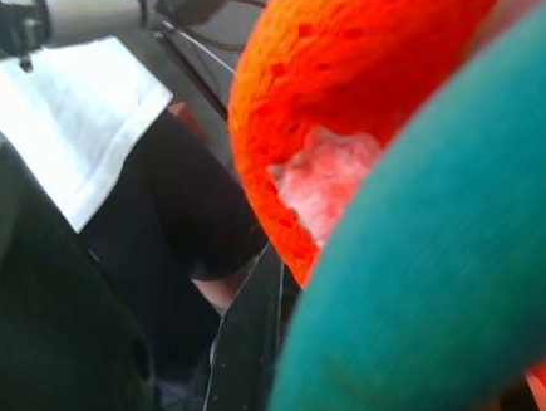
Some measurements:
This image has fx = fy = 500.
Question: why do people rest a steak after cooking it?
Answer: so it keeps more of its juices

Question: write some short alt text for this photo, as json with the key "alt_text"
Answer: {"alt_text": "close-up of a curved teal shape and a bright orange pitted surface, with dark and white shapes behind"}

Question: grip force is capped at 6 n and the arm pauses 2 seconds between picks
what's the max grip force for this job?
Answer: 6 n

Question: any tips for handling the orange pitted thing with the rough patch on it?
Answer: grip gently, avoid the rough patch

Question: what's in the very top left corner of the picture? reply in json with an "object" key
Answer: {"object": "silvery cylindrical fitting"}

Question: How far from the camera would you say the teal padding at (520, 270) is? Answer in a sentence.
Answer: The teal padding at (520, 270) appears at a camera distance of 0.050m.

